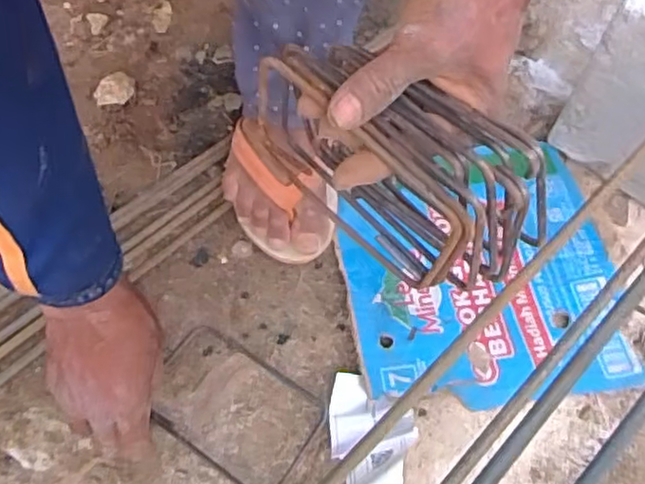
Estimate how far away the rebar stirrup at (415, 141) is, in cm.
38.4
